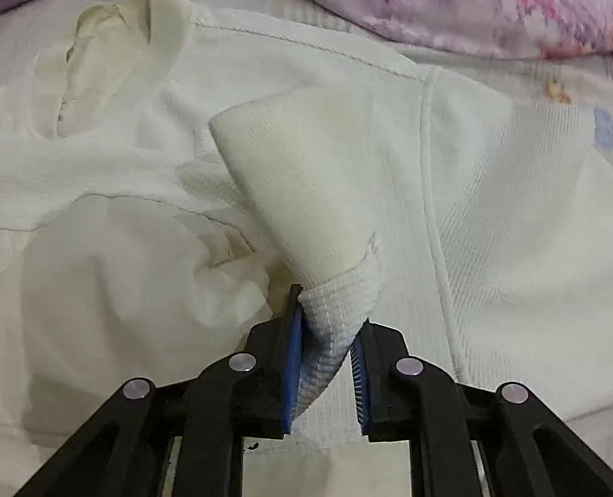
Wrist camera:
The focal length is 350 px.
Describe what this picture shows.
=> A black two-fingered gripper with blue inner pads is around a bunched-up fold of white ribbed fabric, with more white cloth spread out beneath it and a pink and purple patterned fabric at the top edge.
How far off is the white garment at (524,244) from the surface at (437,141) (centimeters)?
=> 9.4 cm
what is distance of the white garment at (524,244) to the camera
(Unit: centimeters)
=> 20.3 cm
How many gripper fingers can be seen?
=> Two gripper fingers can be seen.
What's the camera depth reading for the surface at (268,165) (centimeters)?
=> 9.4 cm
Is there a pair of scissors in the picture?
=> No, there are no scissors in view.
